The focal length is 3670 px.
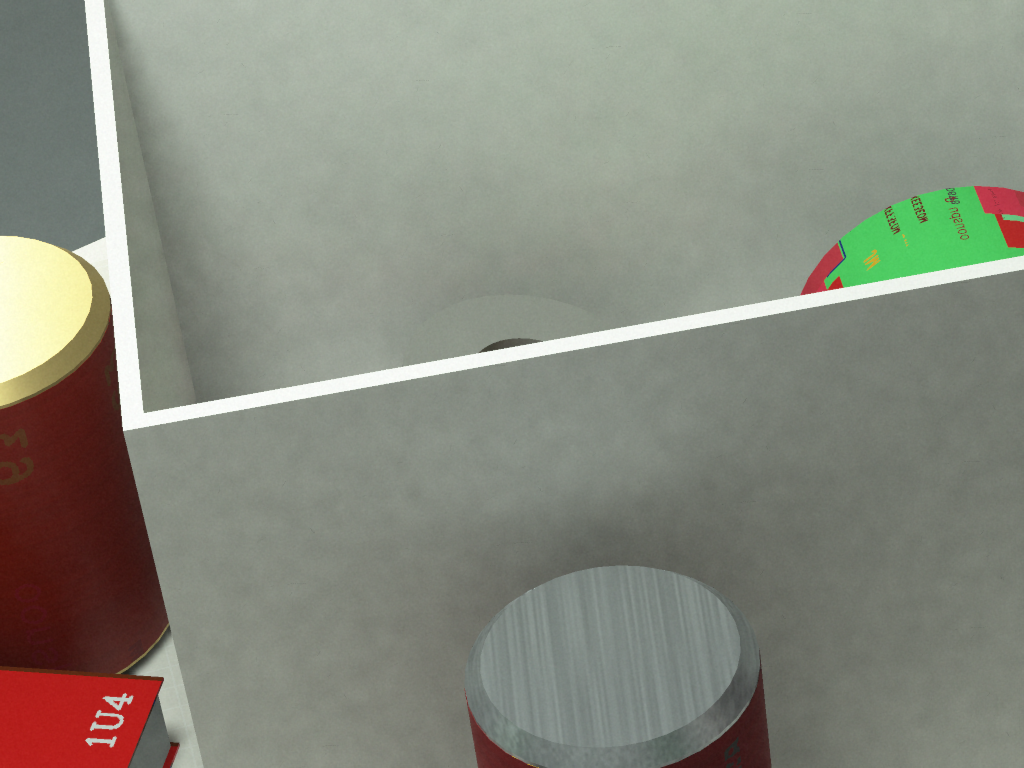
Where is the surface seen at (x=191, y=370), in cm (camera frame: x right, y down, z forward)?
(-9.2, -0.4, 105.4)

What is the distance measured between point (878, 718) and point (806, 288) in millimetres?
139

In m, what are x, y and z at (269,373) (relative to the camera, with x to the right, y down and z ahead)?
(-0.070, -0.003, 1.059)

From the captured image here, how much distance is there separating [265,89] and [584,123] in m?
0.09

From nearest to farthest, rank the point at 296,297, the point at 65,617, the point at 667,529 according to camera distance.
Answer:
1. the point at 667,529
2. the point at 65,617
3. the point at 296,297

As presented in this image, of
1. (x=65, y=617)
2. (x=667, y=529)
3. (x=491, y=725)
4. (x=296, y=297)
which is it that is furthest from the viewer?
(x=296, y=297)

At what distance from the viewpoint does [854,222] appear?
1.05 m

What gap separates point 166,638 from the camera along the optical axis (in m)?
1.01

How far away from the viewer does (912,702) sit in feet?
2.96

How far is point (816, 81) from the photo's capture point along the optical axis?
40.24 inches

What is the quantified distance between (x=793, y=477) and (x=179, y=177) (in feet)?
0.78

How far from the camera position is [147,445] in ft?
2.69

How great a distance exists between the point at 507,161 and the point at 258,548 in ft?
0.71

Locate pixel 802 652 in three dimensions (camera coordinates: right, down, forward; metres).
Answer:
(0.070, 0.065, 0.886)

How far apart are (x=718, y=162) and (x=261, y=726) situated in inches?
9.63

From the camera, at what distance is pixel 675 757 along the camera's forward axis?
79.0cm

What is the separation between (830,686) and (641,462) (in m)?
0.09

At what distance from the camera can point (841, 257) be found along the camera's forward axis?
979mm

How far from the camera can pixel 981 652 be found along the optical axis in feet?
2.94

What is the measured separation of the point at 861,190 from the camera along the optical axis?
1048 mm

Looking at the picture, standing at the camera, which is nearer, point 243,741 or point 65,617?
point 243,741

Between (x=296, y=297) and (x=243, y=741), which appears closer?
(x=243, y=741)

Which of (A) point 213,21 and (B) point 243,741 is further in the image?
(A) point 213,21
